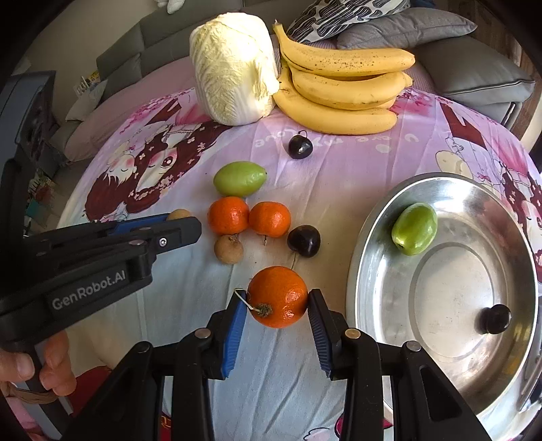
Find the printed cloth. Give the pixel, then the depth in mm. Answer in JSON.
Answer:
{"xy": [339, 163], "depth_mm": 211}

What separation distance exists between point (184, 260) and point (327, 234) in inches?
5.67

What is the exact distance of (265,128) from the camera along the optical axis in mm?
254

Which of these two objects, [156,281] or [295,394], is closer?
[295,394]

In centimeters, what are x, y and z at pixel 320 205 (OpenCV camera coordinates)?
(4.4, -3.3, 19.5)

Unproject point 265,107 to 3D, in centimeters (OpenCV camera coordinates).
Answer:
(-1.3, -18.3, 24.6)

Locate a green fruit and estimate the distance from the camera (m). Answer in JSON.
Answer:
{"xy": [414, 233], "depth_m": 0.137}

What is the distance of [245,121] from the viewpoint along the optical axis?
0.261 m

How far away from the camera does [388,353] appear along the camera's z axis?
0.223 ft

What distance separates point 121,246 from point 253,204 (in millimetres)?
156

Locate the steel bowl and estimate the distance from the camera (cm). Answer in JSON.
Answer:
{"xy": [369, 271], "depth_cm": 14.7}

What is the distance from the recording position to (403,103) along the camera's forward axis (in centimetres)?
24.2

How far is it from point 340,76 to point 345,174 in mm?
134

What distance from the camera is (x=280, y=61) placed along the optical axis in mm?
206

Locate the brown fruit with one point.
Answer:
(178, 214)

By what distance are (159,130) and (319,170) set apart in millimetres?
324

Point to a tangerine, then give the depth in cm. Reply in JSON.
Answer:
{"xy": [277, 295], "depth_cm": 10.9}

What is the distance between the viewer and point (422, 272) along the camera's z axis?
0.496 ft

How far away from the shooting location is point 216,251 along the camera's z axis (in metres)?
0.181

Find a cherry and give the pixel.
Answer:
(496, 319)

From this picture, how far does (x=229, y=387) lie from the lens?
0.141m

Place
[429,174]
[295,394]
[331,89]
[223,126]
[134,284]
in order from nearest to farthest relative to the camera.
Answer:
[134,284] → [295,394] → [429,174] → [331,89] → [223,126]

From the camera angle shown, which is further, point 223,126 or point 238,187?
point 223,126
